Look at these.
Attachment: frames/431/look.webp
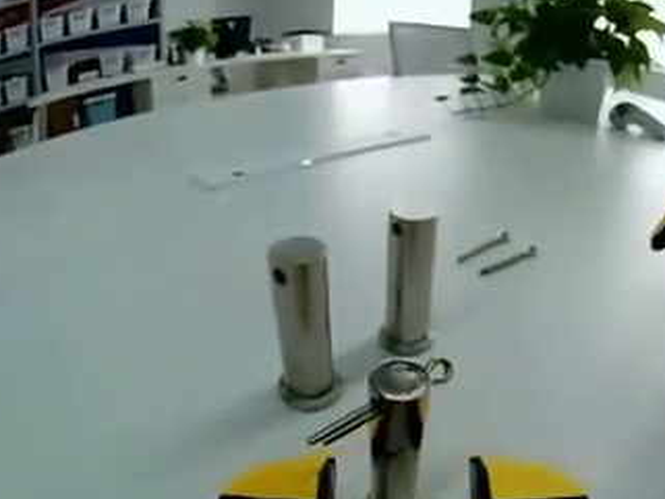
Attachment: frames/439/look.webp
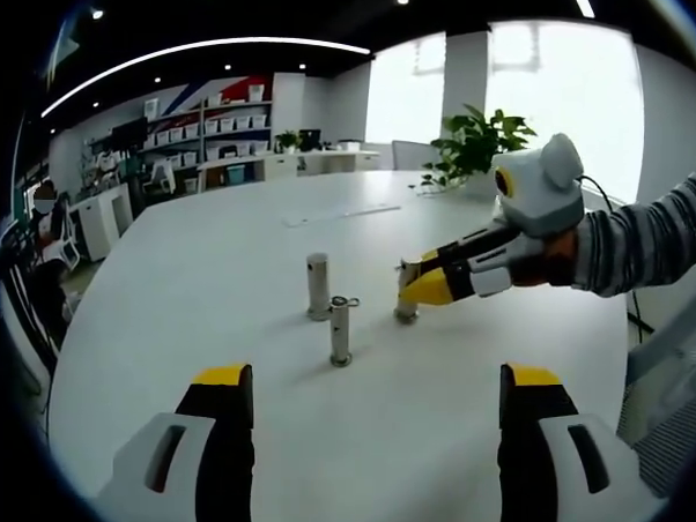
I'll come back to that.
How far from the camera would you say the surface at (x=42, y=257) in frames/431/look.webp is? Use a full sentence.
The photo places the surface at (x=42, y=257) in frames/431/look.webp at a depth of 0.289 m.
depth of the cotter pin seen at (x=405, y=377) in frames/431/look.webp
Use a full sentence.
The distance between the lens and the cotter pin seen at (x=405, y=377) in frames/431/look.webp is 0.091 m.
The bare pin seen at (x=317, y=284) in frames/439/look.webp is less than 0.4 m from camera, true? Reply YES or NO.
YES
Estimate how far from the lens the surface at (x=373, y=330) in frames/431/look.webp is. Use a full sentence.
The camera sees the surface at (x=373, y=330) in frames/431/look.webp at a depth of 0.205 m.
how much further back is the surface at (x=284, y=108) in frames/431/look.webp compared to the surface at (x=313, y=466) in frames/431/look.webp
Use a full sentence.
How much farther the surface at (x=284, y=108) in frames/431/look.webp is than the surface at (x=313, y=466) in frames/431/look.webp from the camera: 0.676 m.
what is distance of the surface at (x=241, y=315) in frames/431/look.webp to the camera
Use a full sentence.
The surface at (x=241, y=315) in frames/431/look.webp lies at roughly 0.220 m from the camera.
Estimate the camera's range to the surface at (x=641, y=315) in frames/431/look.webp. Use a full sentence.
The depth of the surface at (x=641, y=315) in frames/431/look.webp is 0.197 m.
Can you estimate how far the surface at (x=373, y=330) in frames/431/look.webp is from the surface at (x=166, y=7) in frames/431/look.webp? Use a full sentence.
In the real scene, the surface at (x=166, y=7) in frames/431/look.webp and the surface at (x=373, y=330) in frames/431/look.webp are separated by 5.529 m, point to point.
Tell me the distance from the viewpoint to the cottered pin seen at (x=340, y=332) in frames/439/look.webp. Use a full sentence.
The distance between the lens and the cottered pin seen at (x=340, y=332) in frames/439/look.webp is 0.172 m.
